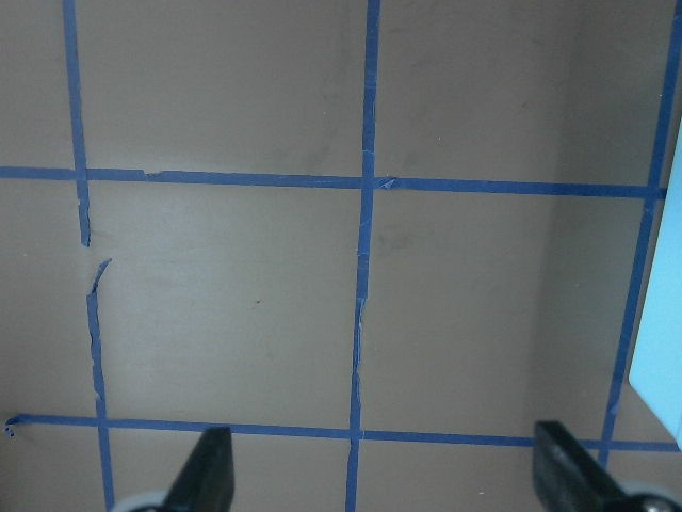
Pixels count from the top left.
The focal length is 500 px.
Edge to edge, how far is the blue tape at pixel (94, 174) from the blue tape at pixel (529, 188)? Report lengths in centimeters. 1.3
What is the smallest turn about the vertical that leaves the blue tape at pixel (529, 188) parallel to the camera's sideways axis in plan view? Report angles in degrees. 2
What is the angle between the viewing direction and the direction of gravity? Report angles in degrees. 14
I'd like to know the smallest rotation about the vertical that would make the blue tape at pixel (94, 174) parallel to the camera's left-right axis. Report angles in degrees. 2
